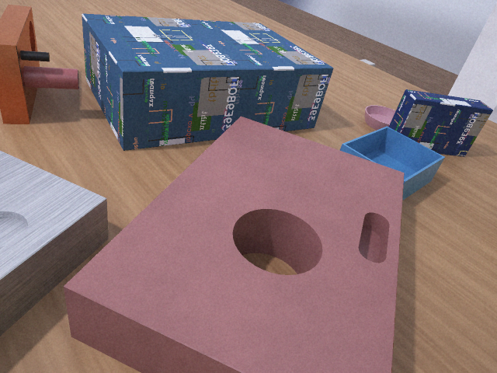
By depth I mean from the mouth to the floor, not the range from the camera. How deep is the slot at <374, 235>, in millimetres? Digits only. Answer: 14
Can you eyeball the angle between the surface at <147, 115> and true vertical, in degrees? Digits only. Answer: 0
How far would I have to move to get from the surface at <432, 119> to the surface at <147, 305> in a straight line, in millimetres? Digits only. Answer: 369
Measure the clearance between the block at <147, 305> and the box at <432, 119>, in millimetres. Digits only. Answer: 126
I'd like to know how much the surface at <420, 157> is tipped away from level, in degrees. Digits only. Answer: 90
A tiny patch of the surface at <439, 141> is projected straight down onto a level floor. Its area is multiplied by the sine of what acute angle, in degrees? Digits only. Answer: 0
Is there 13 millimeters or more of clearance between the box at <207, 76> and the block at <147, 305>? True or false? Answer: true
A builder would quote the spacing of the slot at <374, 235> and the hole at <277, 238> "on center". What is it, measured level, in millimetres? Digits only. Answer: 65
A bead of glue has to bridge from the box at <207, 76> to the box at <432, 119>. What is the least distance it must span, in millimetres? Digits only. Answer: 87
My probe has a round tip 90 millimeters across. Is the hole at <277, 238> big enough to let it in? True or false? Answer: false
